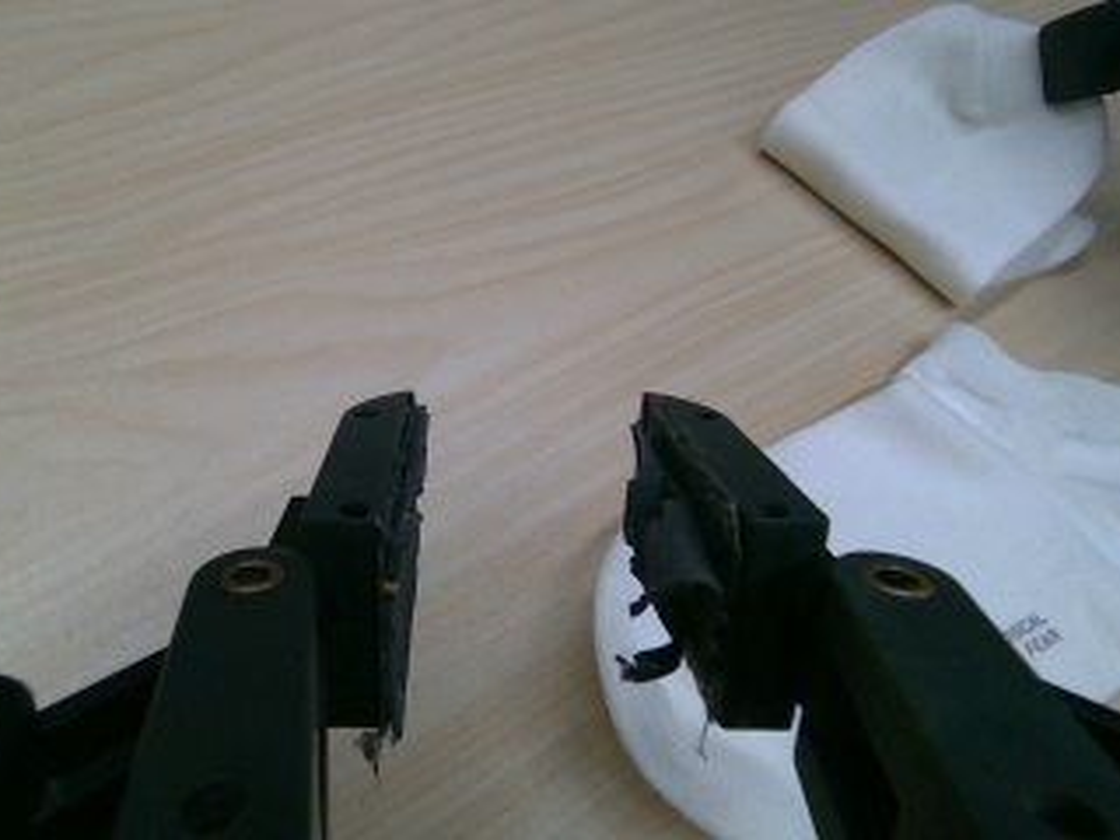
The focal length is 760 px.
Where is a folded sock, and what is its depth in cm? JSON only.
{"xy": [950, 148], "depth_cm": 23.9}
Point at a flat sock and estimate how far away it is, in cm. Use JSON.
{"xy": [1020, 526], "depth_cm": 18.2}
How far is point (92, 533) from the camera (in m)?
0.140
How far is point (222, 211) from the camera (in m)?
0.192
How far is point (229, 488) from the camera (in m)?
0.150
